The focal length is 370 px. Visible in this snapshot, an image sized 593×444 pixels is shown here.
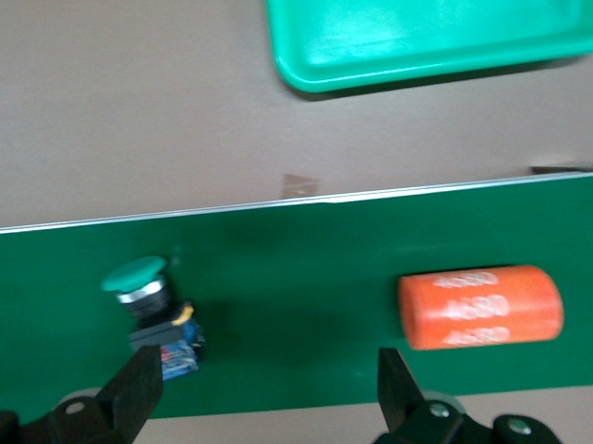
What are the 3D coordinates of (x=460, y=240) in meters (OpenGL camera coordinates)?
(0.109, -0.012, -0.243)

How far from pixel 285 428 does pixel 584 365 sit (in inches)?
9.81

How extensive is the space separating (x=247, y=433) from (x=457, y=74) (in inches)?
14.38

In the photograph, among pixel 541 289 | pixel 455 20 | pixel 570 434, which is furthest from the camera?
pixel 570 434

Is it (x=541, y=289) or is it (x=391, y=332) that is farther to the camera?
(x=391, y=332)

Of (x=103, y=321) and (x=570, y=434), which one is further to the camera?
(x=570, y=434)

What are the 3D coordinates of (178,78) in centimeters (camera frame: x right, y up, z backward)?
(-9.5, 11.5, -29.5)

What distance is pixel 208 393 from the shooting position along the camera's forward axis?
10.36 inches

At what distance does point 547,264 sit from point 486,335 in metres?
0.072

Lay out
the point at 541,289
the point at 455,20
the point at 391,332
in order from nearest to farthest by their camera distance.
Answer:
the point at 541,289
the point at 391,332
the point at 455,20

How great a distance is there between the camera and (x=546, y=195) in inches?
9.31

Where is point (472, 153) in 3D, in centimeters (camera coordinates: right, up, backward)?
(14.3, 5.6, -29.8)

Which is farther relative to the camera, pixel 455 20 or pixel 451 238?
pixel 455 20

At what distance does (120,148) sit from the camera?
0.306 m

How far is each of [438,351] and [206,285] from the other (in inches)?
6.58

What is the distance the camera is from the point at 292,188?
1.010 ft

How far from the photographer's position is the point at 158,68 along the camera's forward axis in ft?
0.964

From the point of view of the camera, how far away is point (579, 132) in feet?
0.958

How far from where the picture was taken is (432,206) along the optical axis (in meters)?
0.240

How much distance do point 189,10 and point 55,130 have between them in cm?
14.8

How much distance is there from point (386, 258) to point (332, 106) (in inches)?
5.12

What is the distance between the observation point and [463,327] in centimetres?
22.0

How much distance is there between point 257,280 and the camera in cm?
24.9
